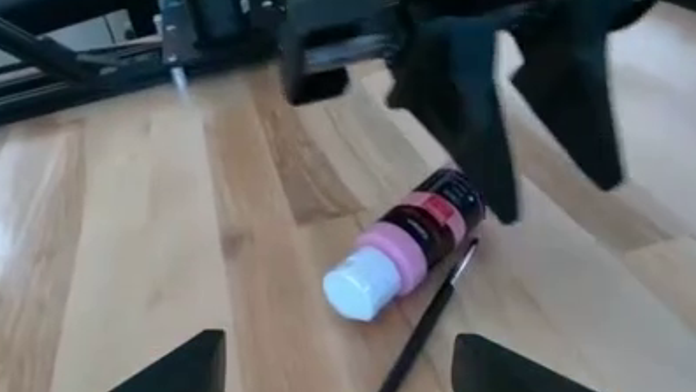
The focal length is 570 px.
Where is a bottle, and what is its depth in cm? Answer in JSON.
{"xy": [420, 229], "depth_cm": 25.1}
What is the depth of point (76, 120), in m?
0.513
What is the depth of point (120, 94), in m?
0.541
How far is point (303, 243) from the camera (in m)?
0.307
